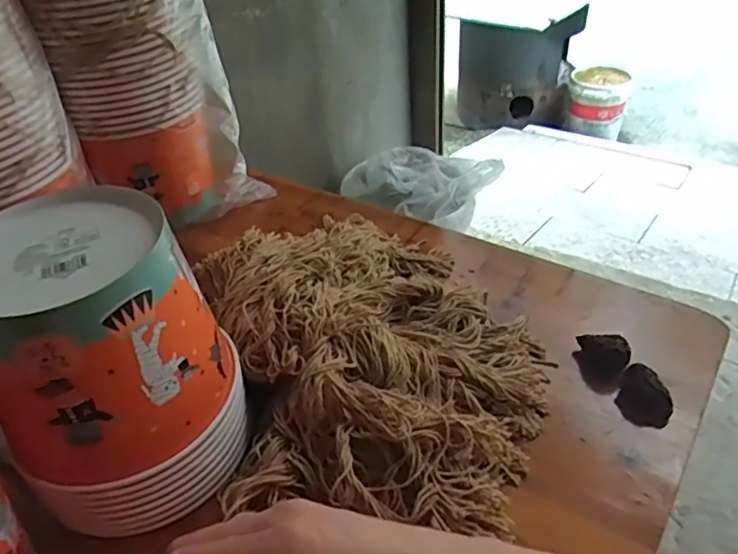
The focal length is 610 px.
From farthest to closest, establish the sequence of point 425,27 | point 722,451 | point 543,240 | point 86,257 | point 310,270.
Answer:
point 543,240 → point 425,27 → point 722,451 → point 310,270 → point 86,257

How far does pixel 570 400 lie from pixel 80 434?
353 mm

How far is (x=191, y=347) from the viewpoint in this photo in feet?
1.28

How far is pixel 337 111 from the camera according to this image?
136.5 centimetres

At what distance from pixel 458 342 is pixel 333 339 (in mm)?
102

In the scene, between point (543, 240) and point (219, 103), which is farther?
point (543, 240)

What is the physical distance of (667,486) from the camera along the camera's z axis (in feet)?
1.38

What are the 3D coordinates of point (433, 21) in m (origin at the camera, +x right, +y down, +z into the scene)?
(0.157, -0.622, 1.477)

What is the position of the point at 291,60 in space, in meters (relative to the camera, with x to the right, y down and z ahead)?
(-0.152, -0.424, 1.189)

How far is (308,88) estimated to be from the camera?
1.26 metres

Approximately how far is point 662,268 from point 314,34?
1224 mm

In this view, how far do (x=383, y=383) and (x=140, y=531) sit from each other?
19.3 centimetres

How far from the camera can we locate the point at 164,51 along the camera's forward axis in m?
0.58

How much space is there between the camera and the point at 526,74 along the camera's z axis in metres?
2.75

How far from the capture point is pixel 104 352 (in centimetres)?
34.0

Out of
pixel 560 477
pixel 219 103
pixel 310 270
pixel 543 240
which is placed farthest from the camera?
pixel 543 240

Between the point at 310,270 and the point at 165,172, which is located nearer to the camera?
the point at 310,270

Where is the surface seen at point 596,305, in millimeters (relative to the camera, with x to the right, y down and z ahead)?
(211, 26, 561)

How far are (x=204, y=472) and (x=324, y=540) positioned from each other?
0.22m

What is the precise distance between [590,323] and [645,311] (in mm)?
52

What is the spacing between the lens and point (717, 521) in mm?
1068

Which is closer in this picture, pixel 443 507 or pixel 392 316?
pixel 443 507

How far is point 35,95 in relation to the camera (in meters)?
0.50
